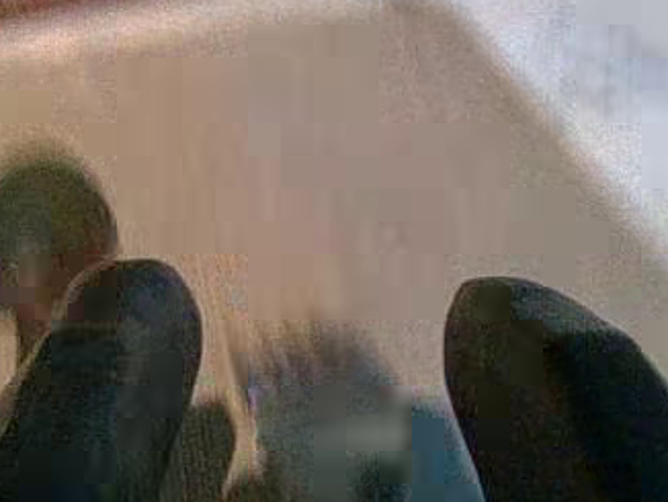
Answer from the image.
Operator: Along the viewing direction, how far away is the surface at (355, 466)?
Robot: It's roughly 162 millimetres from the lens.
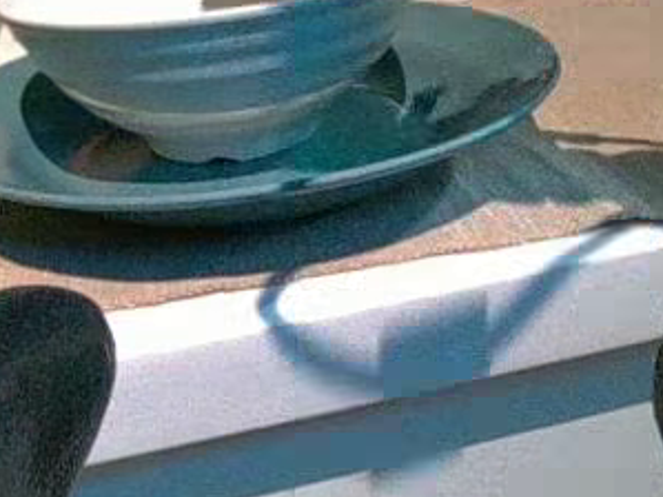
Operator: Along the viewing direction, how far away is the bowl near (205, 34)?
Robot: It's roughly 279 millimetres from the lens.
